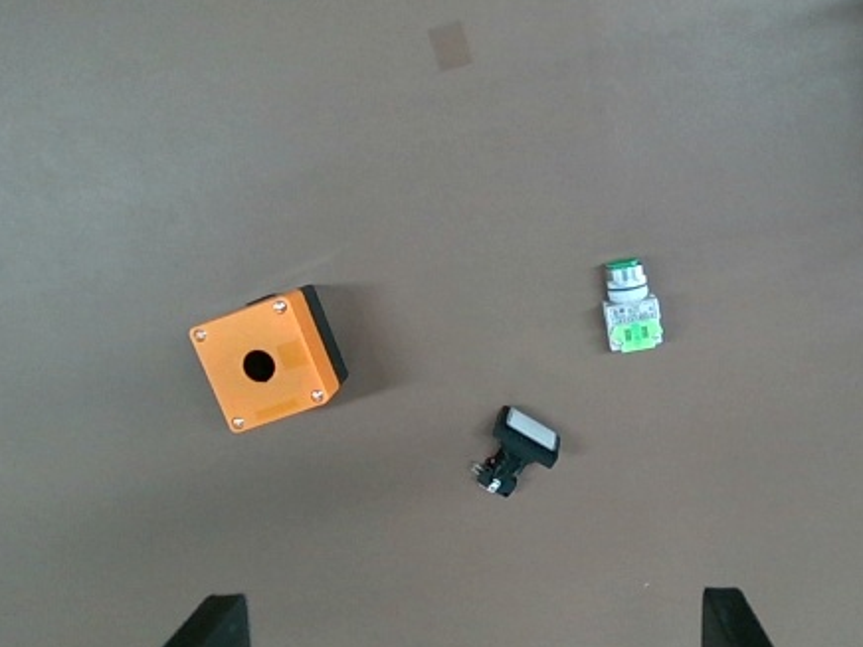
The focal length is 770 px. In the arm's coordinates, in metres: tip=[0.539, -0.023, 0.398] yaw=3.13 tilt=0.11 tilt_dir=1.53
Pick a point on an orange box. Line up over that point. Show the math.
Orange box: pixel (270, 355)
Where the gripper would land: (516, 296)
Offset right in the image ≈ -0.162 m
Offset up in the image ≈ -0.025 m
Image right, in the arm's axes = (cos(yaw), sin(yaw)) = (cos(3.13), sin(3.13)) = (-1.000, 0.012)
Image up, in the arm's axes = (-sin(yaw), cos(yaw)) = (-0.012, -1.000)
Move = offset right * image right + offset up * image up = -0.162 * (-1.000, 0.012) + (-0.025) * (-0.012, -1.000) = (0.162, 0.023) m
New position = tip + move = (0.539, -0.023) + (0.162, 0.023) = (0.701, 0.000) m
Length of the move = sqrt(0.162^2 + 0.023^2) = 0.164 m
Lined up before the move (within 0.02 m)? 0.164 >= 0.02, so no
